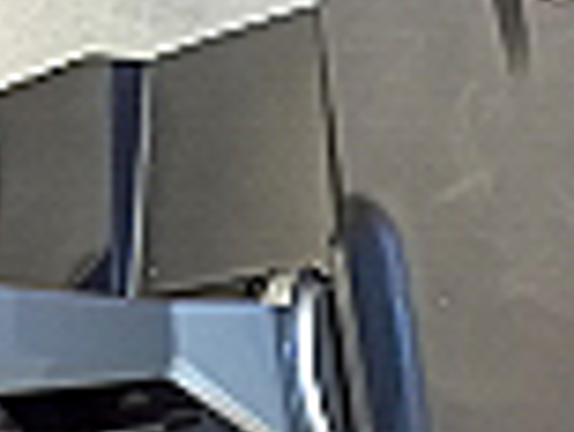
the surface at (85, 40) z-depth (cm):
93.5
the surface at (480, 368) z-depth (cm):
38.7
the surface at (518, 160) z-depth (cm):
41.8
the surface at (413, 93) z-depth (cm):
45.8
the surface at (264, 55) z-depth (cm):
57.8
